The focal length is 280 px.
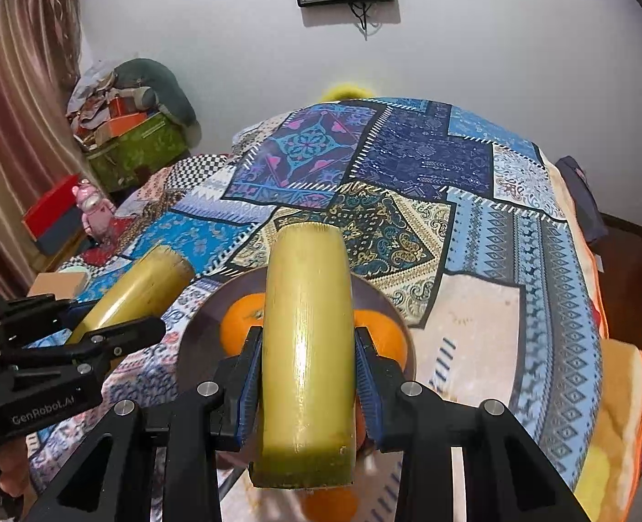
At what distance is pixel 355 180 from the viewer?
0.376 m

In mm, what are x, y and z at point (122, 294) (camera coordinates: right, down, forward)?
(-118, 19, 137)

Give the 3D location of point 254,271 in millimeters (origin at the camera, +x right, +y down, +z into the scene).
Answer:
(-65, 10, 270)

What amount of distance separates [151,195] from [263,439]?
1.018 m

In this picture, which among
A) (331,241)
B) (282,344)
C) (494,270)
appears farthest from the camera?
(494,270)

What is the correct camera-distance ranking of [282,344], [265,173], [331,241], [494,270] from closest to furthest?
[282,344] → [331,241] → [494,270] → [265,173]

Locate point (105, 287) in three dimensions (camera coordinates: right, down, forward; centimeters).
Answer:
(-29.8, 3.5, 30.8)

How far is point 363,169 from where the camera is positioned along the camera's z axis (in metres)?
0.382

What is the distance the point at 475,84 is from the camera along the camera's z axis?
0.915 m

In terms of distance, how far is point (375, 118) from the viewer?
1.507ft

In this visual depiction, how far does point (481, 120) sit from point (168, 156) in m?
1.484

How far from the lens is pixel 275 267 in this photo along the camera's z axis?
11.8 cm

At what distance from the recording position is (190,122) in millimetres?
1337

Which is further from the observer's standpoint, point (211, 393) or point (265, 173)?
point (265, 173)

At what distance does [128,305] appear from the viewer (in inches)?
5.35

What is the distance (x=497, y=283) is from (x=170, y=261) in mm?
289

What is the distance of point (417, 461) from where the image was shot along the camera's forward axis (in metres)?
0.049

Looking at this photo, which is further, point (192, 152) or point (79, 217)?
point (192, 152)

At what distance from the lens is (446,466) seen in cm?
4.6

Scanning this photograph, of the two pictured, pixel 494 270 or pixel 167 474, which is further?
pixel 494 270

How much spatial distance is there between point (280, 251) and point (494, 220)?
0.306 m

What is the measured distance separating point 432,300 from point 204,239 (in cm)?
31.1

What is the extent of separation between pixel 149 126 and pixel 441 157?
1.436 metres
